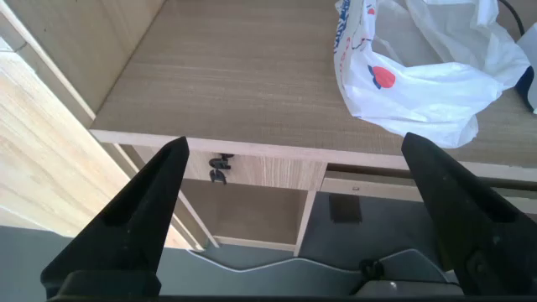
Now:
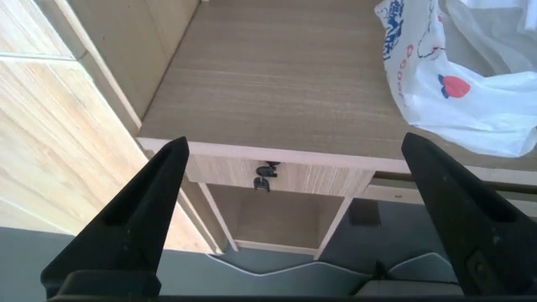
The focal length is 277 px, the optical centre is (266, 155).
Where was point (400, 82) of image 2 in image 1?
[341, 74]
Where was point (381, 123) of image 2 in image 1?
[329, 116]
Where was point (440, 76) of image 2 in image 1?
[369, 67]
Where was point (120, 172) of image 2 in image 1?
[83, 166]
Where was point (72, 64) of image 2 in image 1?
[10, 55]
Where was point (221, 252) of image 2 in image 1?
[201, 249]
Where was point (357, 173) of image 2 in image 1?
[310, 165]
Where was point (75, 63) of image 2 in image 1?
[13, 54]
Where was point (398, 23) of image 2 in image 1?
[346, 17]
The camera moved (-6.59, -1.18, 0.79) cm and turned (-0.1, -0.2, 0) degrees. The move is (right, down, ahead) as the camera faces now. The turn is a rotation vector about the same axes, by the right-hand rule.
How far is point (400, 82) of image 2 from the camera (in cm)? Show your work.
In image 1: (341, 74)
Lens distortion: small
Without the rotation = (341, 74) rotated by (0.1, 0.2, 0) degrees = (342, 73)
Shift in x = 342 - 400 = -58 px
Pixels from centre = 342 - 266 = 76 px
Depth = (focal length * move right - pixels from centre * move ahead) / shift = (277 * (-6.59) - 76 * 0.79) / (-58) = (-1825.43 - 60.04) / (-58) = -1885.47 / (-58) = 32.5 cm
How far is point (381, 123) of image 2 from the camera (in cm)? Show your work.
In image 1: (329, 116)
Lens distortion: small
Without the rotation = (329, 116) rotated by (0.1, 0.2, 0) degrees = (330, 115)
Shift in x = 330 - 381 = -51 px
Pixels from centre = 330 - 266 = 64 px
Depth = (focal length * move right - pixels from centre * move ahead) / shift = (277 * (-6.59) - 64 * 0.79) / (-51) = (-1825.43 - 50.56) / (-51) = -1875.99 / (-51) = 36.8 cm
